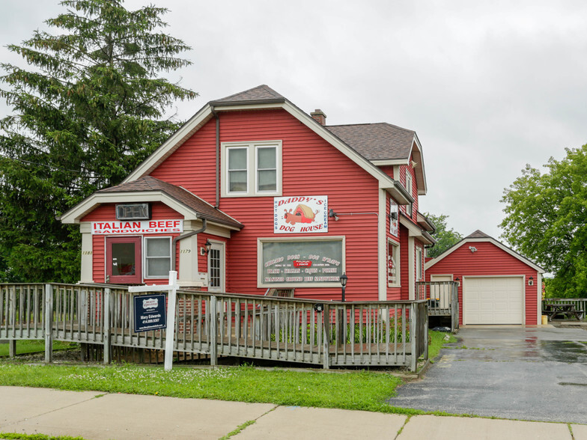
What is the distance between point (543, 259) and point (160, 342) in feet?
116

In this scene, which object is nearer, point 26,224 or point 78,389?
point 78,389

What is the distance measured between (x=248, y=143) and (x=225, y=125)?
2.75 feet

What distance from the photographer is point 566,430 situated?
6.84 meters

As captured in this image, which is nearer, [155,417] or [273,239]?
[155,417]

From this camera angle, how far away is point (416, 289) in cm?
2316

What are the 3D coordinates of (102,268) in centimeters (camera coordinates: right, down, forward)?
(-464, 118, 1590)

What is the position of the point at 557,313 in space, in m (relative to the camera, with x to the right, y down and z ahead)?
(11.99, 4.23, 29.47)

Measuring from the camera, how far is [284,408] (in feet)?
26.2

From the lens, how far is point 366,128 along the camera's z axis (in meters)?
22.4

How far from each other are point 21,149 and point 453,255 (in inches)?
735

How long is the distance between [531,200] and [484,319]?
607 inches

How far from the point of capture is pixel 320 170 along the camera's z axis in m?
17.3

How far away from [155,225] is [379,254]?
5.73m

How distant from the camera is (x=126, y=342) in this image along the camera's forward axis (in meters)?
11.6

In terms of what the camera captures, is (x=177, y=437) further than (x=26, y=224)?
No

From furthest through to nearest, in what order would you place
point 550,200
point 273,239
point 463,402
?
point 550,200
point 273,239
point 463,402

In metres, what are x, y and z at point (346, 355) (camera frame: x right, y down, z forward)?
(0.87, 2.22, 10.66)

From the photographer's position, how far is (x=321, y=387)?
9020 mm

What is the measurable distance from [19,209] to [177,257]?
36.2 ft

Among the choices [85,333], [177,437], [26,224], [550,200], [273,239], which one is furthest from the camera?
[550,200]

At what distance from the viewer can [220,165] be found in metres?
17.9

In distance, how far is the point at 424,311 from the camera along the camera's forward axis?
11.6 meters
